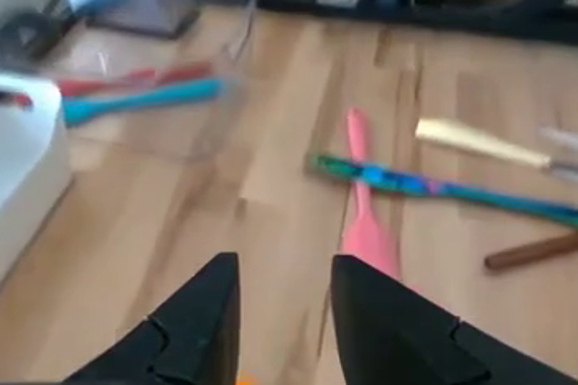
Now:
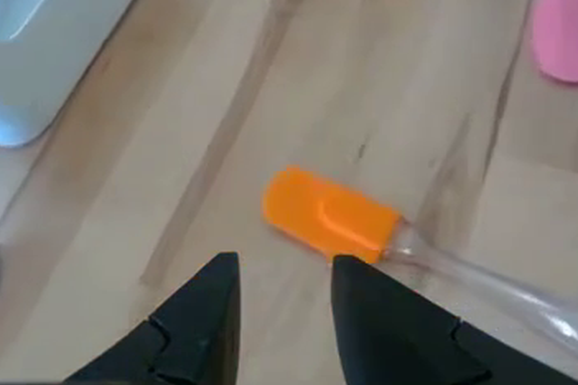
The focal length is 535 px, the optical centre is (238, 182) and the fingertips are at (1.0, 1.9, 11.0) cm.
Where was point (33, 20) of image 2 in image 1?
out of view
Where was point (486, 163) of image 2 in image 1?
[320, 345]
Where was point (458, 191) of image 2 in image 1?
[302, 369]
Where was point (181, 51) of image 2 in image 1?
[91, 259]
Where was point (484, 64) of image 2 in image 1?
[315, 276]
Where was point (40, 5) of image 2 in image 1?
out of view
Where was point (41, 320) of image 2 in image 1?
out of view
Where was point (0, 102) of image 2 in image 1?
out of view
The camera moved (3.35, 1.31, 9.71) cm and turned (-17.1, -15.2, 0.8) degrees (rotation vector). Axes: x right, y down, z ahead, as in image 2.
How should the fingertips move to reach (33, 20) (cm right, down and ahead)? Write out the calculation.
Same point in image 1: out of view, so can't triangulate
Estimated depth ≈ 27.2 cm
Right of the camera = (x − centre x) × depth ÷ focal length = (33 − 238) × 27.2 ÷ 535 = -10.4 cm
Down from the camera = (y − centre y) × depth ÷ focal length = (20 − 182) × 27.2 ÷ 535 = -8.2 cm
From the fingertips = (right, down, depth) − fingertips = (-10.4, -8.2, 27.2) − (1.0, 1.9, 11.0) = (-11.4, -10.1, 16.2) cm
Is that point where the fingertips would close? no
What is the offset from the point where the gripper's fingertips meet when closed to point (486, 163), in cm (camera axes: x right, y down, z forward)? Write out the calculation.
Same point in image 1: (320, 345)
Lens distortion: small, but the shift is too small to rely on once the turn is undone
Estimated depth ≈ 23.7 cm
Right of the camera = (x − centre x) × depth ÷ focal length = (486 − 238) × 23.7 ÷ 535 = 11.0 cm
Down from the camera = (y − centre y) × depth ÷ focal length = (163 − 182) × 23.7 ÷ 535 = -0.8 cm
From the fingertips = (right, down, depth) − fingertips = (11.0, -0.8, 23.7) − (1.0, 1.9, 11.0) = (10.0, -2.7, 12.7) cm
Is that point where the fingertips would close? no
